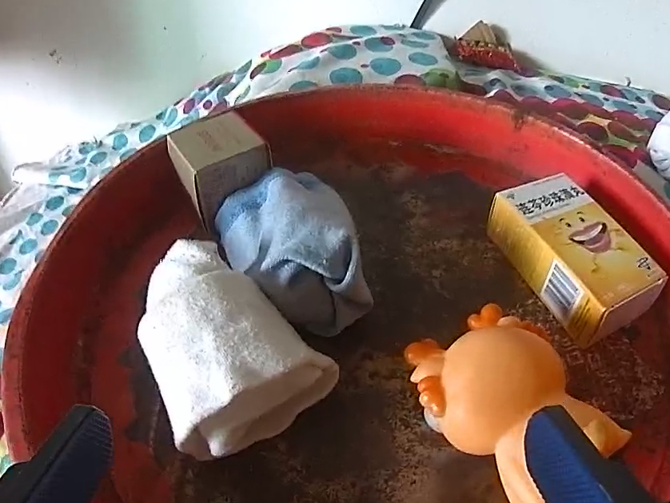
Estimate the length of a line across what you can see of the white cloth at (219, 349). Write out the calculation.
True size ≈ 5.1 cm
Opposite edges: (165, 405), (268, 301)
Apparent size = √((268 − 165)² + (405 − 301)²) = 146 px
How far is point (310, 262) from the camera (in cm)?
18.2
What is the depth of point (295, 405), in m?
0.177
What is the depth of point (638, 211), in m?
0.235
